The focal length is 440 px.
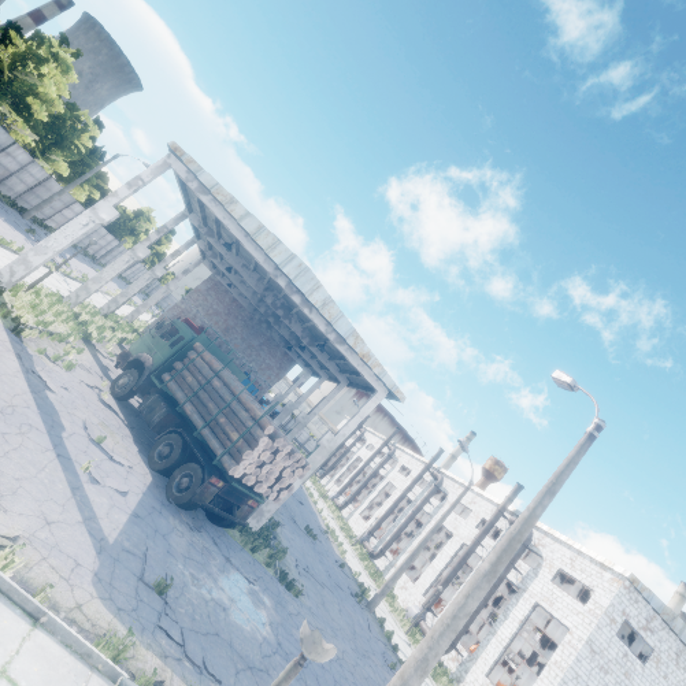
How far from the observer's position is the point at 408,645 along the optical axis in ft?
84.4

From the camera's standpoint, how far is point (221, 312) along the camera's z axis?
38.3 meters

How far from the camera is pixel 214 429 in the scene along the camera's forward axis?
14656 mm

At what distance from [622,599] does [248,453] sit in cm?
2383

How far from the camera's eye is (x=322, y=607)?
1794 cm

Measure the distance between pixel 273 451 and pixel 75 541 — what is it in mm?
6266

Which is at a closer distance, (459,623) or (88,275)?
(459,623)

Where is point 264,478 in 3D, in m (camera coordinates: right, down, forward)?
(-2.43, 4.30, 14.54)

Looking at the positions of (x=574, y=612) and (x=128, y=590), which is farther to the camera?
(x=574, y=612)

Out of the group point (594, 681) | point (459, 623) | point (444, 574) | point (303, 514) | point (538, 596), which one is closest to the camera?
point (459, 623)

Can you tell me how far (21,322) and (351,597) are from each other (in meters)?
19.6

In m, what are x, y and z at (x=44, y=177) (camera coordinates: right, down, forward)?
(-24.10, -13.61, 37.14)

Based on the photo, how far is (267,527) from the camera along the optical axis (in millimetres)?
19225

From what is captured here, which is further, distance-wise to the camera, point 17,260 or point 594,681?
point 594,681

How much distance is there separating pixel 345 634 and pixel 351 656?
62.1 inches

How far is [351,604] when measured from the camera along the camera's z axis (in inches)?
877

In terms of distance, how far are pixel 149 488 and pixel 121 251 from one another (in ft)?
191

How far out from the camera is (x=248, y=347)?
3877 cm

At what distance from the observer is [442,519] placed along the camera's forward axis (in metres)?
25.6

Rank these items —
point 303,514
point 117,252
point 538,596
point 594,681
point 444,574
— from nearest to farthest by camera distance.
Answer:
point 594,681, point 538,596, point 303,514, point 444,574, point 117,252

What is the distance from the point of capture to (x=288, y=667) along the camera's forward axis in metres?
3.32

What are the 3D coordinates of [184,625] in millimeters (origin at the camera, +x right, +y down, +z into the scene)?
(-3094, 5555, 9271)

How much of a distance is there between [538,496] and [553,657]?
2164 centimetres
